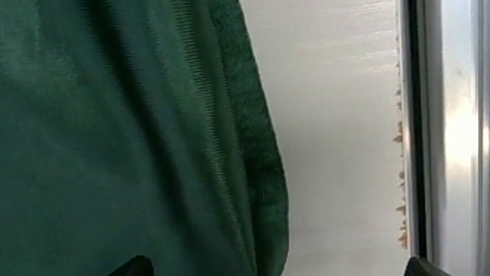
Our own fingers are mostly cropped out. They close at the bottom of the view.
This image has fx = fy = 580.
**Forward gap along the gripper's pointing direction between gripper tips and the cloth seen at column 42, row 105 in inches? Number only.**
1.4

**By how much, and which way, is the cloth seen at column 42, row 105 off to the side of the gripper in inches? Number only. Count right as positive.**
-2.4

